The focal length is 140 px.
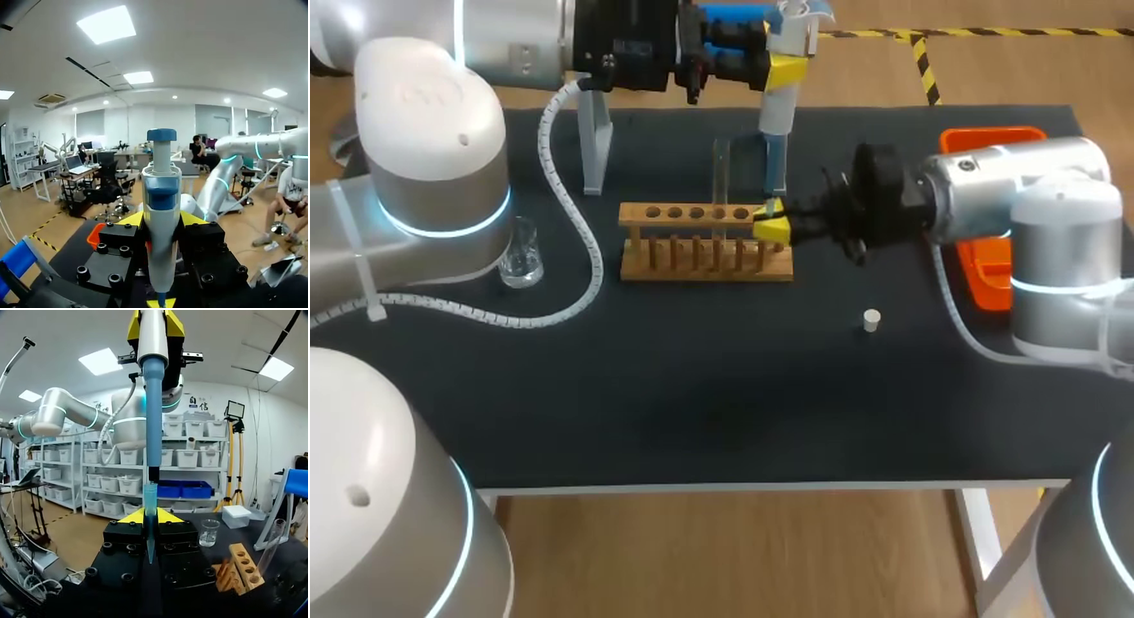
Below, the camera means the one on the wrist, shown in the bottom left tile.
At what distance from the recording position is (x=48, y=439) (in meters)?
2.56

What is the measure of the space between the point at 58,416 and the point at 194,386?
258.7 centimetres

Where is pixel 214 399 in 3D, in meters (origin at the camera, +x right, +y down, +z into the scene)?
(1.169, -1.226, 2.200)

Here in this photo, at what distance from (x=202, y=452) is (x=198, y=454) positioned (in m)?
0.09

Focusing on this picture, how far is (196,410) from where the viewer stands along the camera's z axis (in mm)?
2274

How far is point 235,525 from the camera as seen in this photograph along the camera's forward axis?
18.08 inches

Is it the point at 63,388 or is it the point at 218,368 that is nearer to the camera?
the point at 218,368

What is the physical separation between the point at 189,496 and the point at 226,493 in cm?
53.2

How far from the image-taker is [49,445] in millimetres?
2809

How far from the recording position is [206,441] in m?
2.03

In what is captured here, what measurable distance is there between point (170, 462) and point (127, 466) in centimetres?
62.8

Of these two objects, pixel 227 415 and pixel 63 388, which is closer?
pixel 227 415

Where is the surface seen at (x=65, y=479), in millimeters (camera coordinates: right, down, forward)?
(-2143, 380, 2755)

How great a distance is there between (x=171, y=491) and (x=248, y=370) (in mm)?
2487

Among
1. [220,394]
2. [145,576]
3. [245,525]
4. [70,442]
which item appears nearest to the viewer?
[145,576]

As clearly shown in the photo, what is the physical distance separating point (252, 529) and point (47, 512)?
2.97 metres

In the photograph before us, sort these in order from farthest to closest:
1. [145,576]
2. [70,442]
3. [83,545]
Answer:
[70,442] → [83,545] → [145,576]

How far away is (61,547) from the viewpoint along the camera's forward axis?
109.5cm

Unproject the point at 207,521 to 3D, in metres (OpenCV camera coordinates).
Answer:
(0.186, 0.200, 0.415)

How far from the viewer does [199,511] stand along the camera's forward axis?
1963mm

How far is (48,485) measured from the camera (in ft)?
8.26

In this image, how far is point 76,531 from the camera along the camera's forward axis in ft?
5.15

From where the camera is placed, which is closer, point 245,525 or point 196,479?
point 245,525
